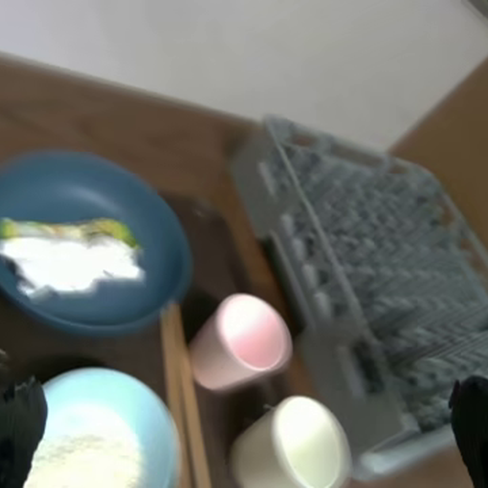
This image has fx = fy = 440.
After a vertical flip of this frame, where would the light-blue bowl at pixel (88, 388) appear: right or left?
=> left
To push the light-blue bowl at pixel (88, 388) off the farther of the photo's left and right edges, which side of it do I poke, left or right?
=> left
